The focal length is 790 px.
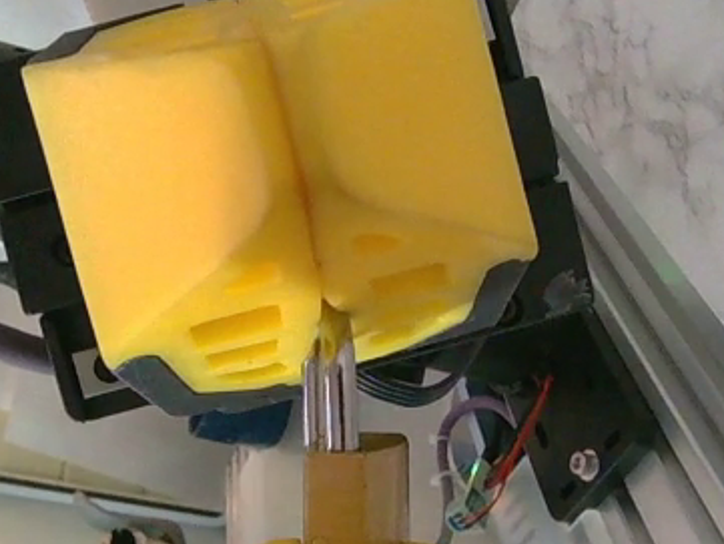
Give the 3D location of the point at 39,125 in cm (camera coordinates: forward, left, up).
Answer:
(8.0, 3.3, 1.5)

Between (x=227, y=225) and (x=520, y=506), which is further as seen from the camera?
(x=520, y=506)

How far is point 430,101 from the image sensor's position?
0.236ft

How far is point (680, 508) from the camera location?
1.017 feet

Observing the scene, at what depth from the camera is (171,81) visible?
6.5 cm

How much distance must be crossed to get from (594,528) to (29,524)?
9.651ft

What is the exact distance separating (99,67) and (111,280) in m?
0.020

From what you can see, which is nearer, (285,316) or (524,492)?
(285,316)

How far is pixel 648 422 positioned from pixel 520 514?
102mm

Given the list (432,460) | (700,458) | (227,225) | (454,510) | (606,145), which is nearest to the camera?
(227,225)

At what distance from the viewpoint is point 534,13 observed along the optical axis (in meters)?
0.528

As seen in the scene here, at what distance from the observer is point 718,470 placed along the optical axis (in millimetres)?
301

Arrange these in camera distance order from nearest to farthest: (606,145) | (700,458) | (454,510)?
(700,458), (454,510), (606,145)

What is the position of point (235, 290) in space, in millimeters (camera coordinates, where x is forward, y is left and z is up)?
(70, 11, -2)

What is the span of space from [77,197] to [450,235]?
3.7 centimetres

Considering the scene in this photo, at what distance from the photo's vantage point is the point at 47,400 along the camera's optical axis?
1887 millimetres

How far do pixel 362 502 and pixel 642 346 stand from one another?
0.301m

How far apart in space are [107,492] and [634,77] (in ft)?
9.672

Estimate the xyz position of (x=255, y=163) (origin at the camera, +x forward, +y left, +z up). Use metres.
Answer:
(0.061, 0.008, 0.008)

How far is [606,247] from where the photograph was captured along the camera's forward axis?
1.320ft

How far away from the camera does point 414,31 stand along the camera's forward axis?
0.073 metres

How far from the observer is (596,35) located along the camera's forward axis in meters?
0.451

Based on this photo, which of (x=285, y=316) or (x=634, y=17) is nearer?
(x=285, y=316)
